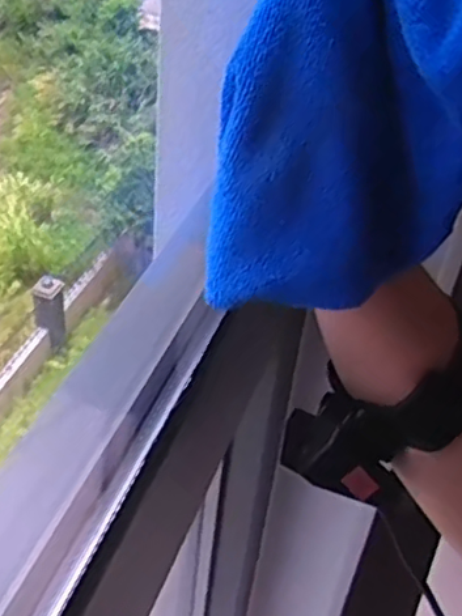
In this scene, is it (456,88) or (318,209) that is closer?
(456,88)

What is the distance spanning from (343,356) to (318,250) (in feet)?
0.428

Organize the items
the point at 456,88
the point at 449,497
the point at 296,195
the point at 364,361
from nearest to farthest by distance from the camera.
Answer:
1. the point at 456,88
2. the point at 296,195
3. the point at 364,361
4. the point at 449,497

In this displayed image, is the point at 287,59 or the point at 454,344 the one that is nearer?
the point at 287,59

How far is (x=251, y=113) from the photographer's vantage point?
212mm

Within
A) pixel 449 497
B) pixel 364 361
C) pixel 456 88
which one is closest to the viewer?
pixel 456 88

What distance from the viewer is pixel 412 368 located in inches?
13.58

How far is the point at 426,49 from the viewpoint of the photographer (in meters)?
0.198

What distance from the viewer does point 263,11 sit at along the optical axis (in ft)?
0.674

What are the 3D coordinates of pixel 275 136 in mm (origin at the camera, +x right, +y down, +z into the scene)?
(13, -51, 215)

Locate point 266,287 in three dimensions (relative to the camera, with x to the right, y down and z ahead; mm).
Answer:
(11, -7, 232)

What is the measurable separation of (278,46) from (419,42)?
40mm

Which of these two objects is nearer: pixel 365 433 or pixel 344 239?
pixel 344 239

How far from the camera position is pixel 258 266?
0.756 ft

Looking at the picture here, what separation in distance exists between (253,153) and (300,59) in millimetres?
31

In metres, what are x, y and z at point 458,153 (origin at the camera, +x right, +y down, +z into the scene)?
(0.072, -0.049, 0.227)

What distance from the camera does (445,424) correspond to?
1.191 ft

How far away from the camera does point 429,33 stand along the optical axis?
196 millimetres

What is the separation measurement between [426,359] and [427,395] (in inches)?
0.84

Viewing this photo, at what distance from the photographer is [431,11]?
19.7cm

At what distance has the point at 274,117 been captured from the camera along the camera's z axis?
0.212m

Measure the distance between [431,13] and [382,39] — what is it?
21mm

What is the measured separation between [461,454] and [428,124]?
212mm
